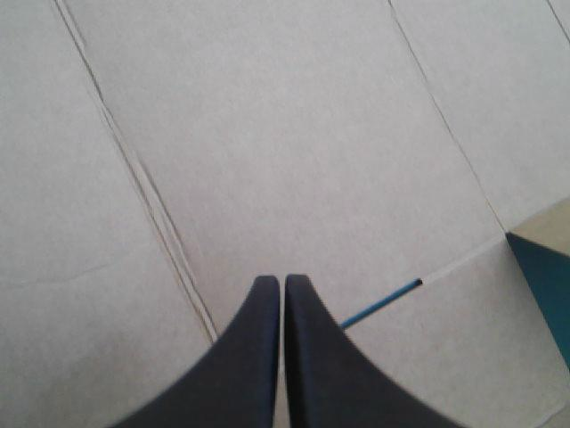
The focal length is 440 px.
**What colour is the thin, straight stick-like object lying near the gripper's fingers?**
It is blue with a dark end.

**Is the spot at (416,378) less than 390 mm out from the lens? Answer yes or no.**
Yes

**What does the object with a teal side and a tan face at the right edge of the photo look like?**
It looks like part of a box.

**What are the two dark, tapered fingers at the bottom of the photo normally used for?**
They are normally used for grasping and moving objects.

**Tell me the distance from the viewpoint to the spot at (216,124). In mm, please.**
I'd say 245 mm.

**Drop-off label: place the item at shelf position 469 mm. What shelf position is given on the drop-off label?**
469 mm

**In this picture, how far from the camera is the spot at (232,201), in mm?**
240 mm from the camera.

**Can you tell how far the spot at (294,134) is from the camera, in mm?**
I'd say 254 mm.

